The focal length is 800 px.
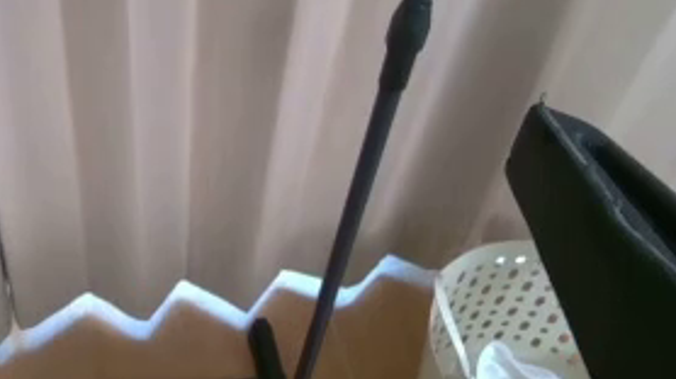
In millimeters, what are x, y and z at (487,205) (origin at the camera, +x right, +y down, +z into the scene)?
(251, 26, 1487)

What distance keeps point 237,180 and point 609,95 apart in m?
0.591

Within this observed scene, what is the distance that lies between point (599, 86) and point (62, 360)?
0.977 metres

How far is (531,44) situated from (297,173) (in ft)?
1.291

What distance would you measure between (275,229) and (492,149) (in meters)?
0.373

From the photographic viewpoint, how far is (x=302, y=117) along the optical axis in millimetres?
1205

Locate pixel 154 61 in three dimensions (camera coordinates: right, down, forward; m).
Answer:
(-0.235, -0.166, 1.007)

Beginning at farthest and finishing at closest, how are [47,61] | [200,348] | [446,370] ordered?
1. [200,348]
2. [446,370]
3. [47,61]

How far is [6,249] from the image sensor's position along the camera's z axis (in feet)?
3.702

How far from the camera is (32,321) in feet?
4.304

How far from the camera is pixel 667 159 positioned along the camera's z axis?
60.57 inches

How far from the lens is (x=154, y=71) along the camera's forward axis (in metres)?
1.017

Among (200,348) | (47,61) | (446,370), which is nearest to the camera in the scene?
(47,61)

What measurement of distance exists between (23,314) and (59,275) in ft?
0.297

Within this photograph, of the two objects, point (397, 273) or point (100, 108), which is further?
point (397, 273)

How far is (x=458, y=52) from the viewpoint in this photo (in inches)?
46.01

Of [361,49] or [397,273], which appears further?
[397,273]

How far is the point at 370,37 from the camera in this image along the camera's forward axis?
113.6 cm

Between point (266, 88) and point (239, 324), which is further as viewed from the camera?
point (239, 324)

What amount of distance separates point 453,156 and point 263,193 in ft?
1.089

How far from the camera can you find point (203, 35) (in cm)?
105.6

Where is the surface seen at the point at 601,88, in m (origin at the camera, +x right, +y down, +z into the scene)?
(0.391, -0.156, 1.330)

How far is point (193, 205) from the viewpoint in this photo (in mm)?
1314
